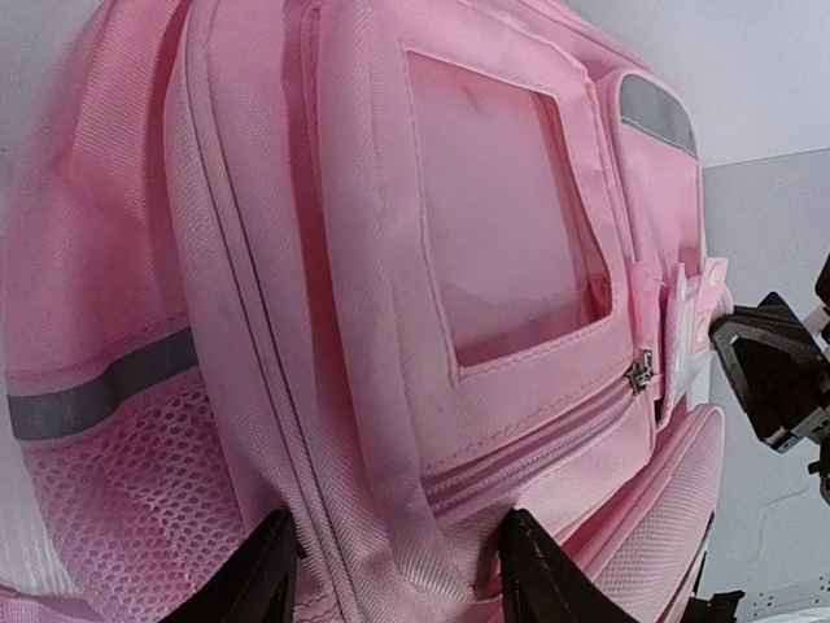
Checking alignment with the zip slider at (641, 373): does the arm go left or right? right
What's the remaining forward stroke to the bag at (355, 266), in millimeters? 15
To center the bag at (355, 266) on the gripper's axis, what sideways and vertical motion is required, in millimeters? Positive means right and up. -9, 58
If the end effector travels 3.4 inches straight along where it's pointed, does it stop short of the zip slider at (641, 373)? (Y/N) N
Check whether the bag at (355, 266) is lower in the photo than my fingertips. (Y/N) N
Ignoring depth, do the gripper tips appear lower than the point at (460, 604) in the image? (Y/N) N
